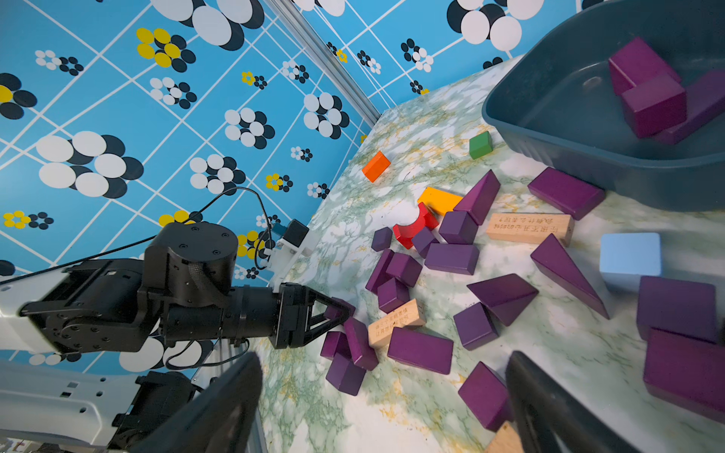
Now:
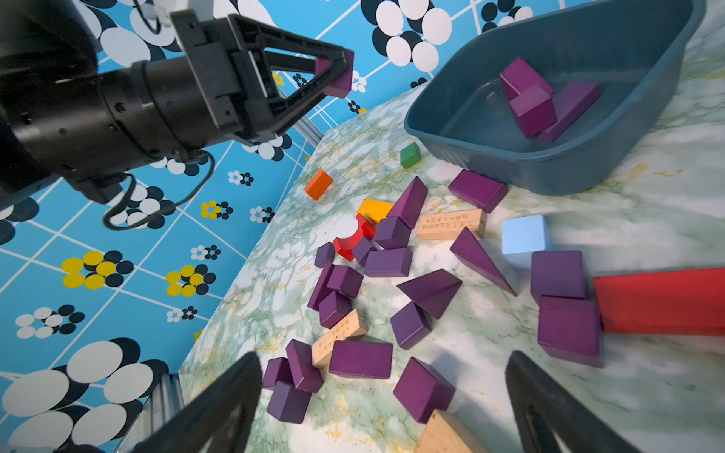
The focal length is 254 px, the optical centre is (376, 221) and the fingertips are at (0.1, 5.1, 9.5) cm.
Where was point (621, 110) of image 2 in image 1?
out of view
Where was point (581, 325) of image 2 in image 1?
[703, 371]
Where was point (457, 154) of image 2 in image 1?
[544, 150]
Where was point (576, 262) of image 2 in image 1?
[705, 297]
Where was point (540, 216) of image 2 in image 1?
[656, 235]
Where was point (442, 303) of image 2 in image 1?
[514, 311]
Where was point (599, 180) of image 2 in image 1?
out of view
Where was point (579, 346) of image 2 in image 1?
[702, 396]
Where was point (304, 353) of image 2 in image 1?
[360, 331]
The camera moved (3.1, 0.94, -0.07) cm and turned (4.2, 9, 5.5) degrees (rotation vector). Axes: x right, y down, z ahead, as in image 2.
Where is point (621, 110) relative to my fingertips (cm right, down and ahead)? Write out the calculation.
Same point in image 1: out of view, so can't triangulate
Depth by eye ≈ 16.0 cm
Right of the camera ≈ 15.5 cm
Down from the camera ≈ -6.6 cm
From the fingertips = (right, down, depth) − fingertips = (15.5, -6.6, 16.0) − (0.1, 5.1, 9.5) = (15.4, -11.7, 6.5) cm
Between the fingers? no
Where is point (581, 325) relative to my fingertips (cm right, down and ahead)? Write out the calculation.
Same point in image 1: (703, 371)
Lens distortion: small
Without the rotation = (703, 371) rotated by (-4.2, -9, -5.5) degrees = (635, 343)
Parallax in x = 635 − 581 = 54 px
Pixels from centre = 635 − 376 = 259 px
Depth = (focal length × move right − pixels from centre × move ahead) ÷ parallax = (254 × 3.1 − 259 × (-0.07)) ÷ 54 = (787.4 − (-18.13)) ÷ 54 = 805.53 ÷ 54 = 14.9 cm
Right of the camera ≈ 12.0 cm
Down from the camera ≈ 5.7 cm
From the fingertips = (right, down, depth) − fingertips = (12.0, 5.7, 14.9) − (0.1, 5.1, 9.5) = (11.9, 0.6, 5.4) cm
Between the fingers? no
